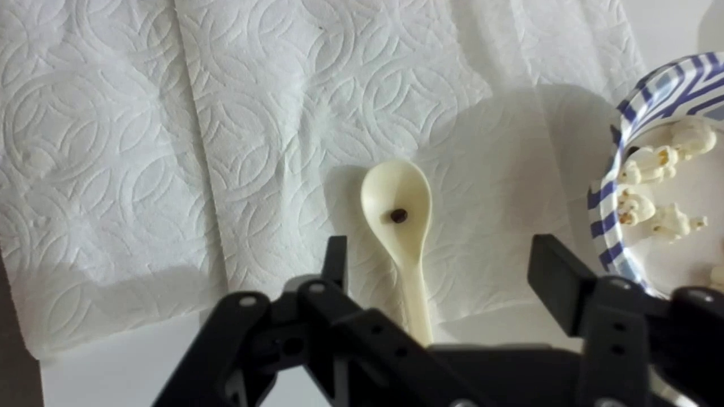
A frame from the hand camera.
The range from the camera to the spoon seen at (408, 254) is 21.9 centimeters.
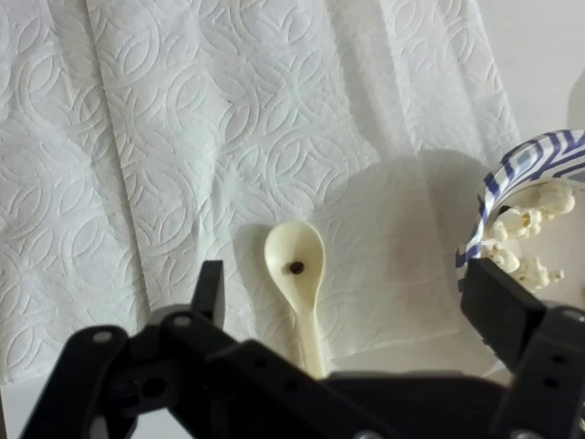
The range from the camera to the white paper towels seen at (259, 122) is 28.2 centimeters.
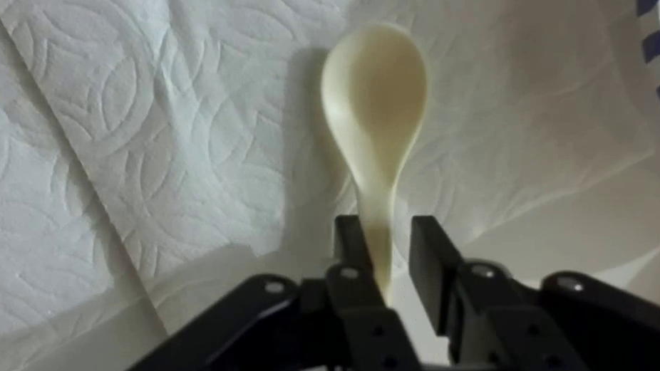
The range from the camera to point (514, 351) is 9.4 centimeters.
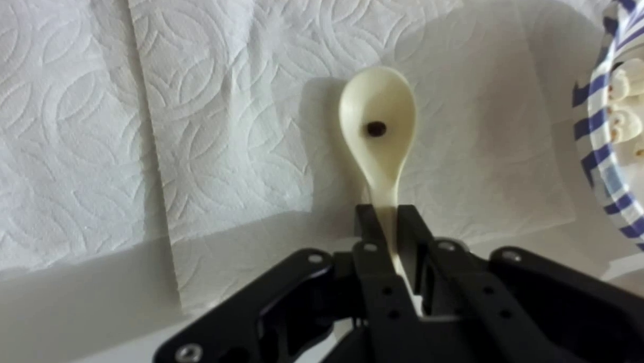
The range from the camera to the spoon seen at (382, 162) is 17.0 centimeters.
